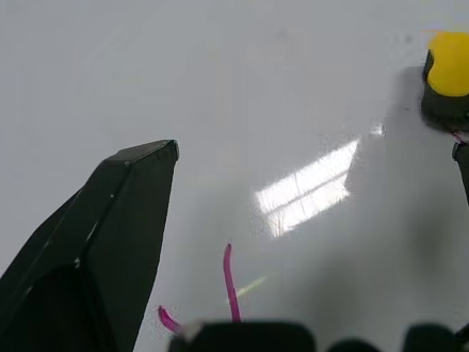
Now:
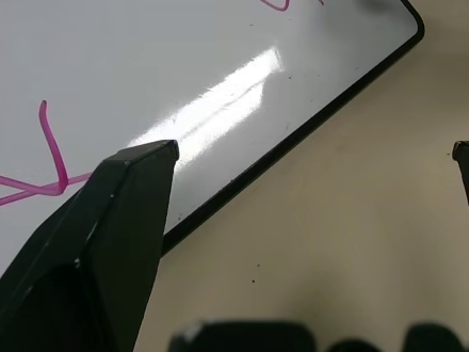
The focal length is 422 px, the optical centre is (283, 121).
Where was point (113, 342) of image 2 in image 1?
on the gripper
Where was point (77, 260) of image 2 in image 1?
on the gripper
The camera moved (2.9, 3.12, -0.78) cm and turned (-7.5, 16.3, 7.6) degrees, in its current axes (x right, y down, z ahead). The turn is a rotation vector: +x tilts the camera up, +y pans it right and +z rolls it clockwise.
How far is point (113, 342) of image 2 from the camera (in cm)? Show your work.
Match in image 1: it moves with the camera, so can't triangulate
Depth by eye ~ 6.7 cm
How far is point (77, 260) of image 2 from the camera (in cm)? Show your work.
Match in image 1: it moves with the camera, so can't triangulate
Depth by eye ~ 5.8 cm
